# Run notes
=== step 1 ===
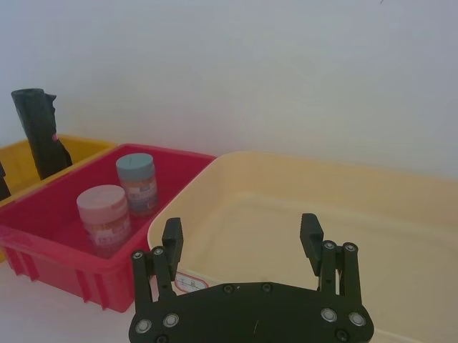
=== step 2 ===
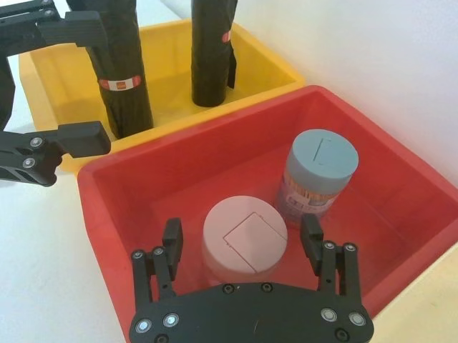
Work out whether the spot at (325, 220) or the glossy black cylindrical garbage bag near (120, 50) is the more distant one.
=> The spot at (325, 220)
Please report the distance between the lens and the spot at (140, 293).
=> Around 12.4 centimeters
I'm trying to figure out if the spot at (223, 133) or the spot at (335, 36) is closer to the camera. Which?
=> The spot at (223, 133)
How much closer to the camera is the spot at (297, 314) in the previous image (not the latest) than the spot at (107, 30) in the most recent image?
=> 10.2 centimeters
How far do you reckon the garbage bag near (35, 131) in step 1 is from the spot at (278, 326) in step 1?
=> Around 45.8 centimeters
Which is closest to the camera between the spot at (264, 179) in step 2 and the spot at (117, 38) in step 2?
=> The spot at (117, 38) in step 2
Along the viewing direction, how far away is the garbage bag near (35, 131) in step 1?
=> Around 41.7 centimeters
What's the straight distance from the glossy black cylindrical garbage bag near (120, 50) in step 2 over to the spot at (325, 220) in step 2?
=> Around 22.8 centimeters
